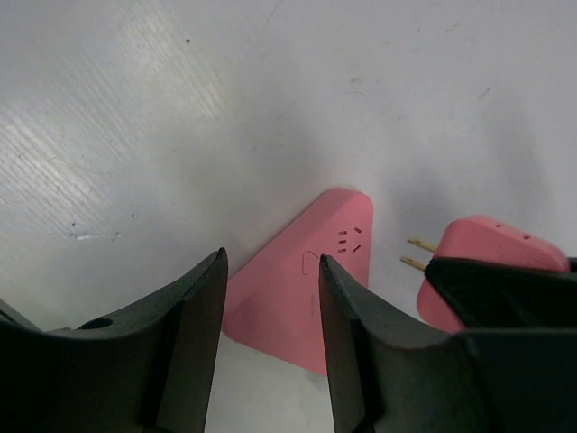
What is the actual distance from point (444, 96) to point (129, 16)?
24.1 centimetres

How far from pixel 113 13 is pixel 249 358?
0.250 metres

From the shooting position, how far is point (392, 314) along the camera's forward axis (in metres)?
0.085

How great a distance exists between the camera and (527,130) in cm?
33.4

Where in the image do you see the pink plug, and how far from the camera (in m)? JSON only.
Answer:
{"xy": [482, 257], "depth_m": 0.169}

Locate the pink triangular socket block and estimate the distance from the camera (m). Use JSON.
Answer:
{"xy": [302, 302], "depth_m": 0.235}

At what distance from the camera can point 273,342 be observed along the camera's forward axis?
0.228 metres

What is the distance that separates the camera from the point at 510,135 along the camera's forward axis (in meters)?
0.328

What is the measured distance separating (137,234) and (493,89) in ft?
1.043

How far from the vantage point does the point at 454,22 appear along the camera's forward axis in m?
0.282

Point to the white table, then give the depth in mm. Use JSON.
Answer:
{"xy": [163, 108], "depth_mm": 221}

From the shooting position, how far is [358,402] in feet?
0.231

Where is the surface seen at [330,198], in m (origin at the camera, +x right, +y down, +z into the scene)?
(0.031, -0.014, 0.257)

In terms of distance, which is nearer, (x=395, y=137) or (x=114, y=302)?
(x=114, y=302)

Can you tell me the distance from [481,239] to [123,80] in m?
0.216

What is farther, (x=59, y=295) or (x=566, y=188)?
(x=566, y=188)

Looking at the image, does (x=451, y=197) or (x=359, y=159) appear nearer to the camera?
(x=359, y=159)

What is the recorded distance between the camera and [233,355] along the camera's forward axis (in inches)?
10.69

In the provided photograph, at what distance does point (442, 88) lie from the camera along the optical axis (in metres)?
0.290

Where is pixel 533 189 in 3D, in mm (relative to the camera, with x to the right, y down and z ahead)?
(249, -29, 353)
